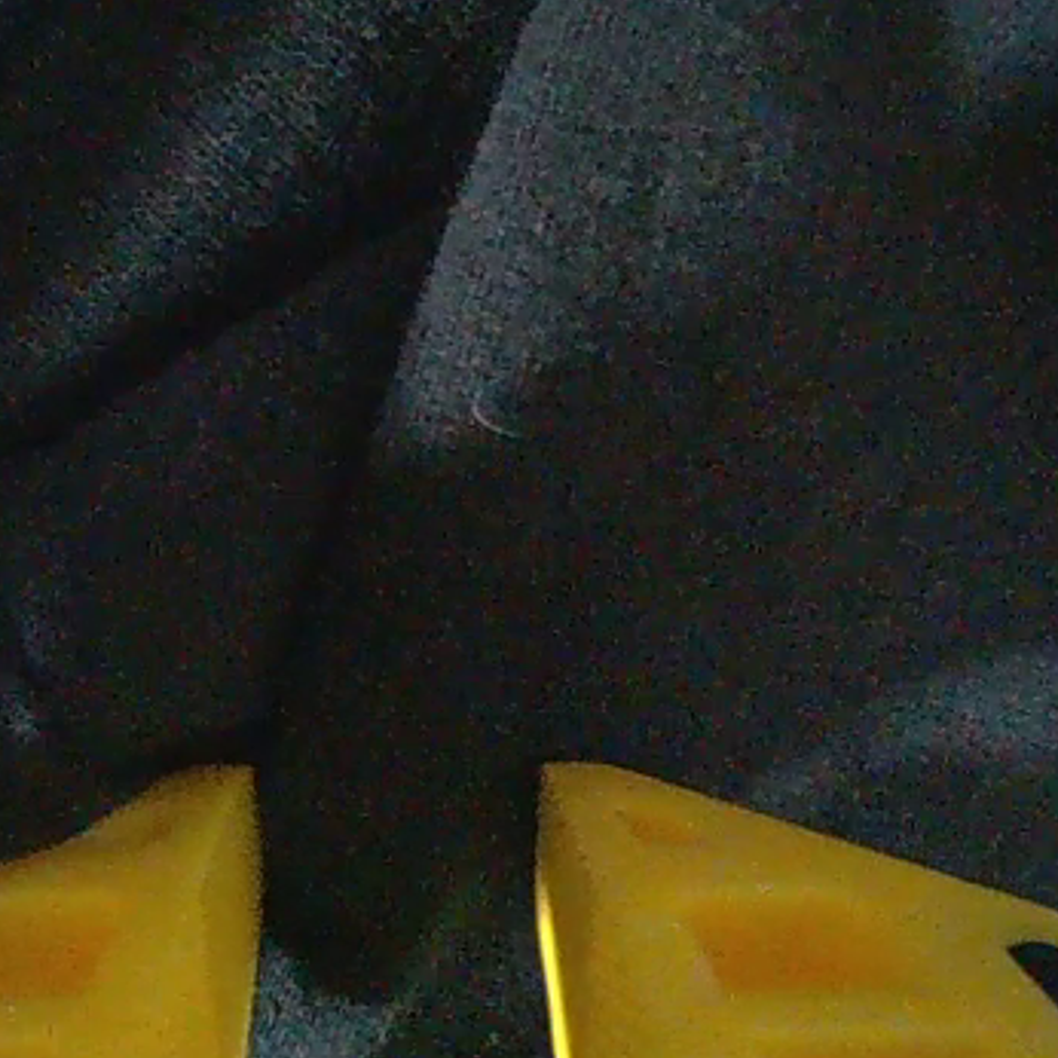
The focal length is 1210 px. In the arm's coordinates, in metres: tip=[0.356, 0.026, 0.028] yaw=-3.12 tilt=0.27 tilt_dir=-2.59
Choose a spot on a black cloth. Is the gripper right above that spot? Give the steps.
Black cloth: at (395, 224)
Spot straight below the gripper: (399, 828)
Error right in the picture: about 0.001 m
Error up in the picture: about 0.046 m
Picture right, in the arm's axes = (cos(yaw), sin(yaw)) = (cos(-3.12), sin(-3.12)) = (-1.000, -0.022)
Picture up, in the arm's axes = (-sin(yaw), cos(yaw)) = (0.022, -1.000)
Move = error right * picture right + error up * picture up = 0.001 * (-1.000, -0.022) + 0.046 * (0.022, -1.000) = (0.000, -0.046) m
Target = tip + move = (0.356, 0.026) + (0.000, -0.046) = (0.356, -0.020) m
Length of the move = sqrt(0.000^2 + (-0.046)^2) = 0.046 m
Lined up (within 0.02 m)? 0.046 >= 0.02, so no
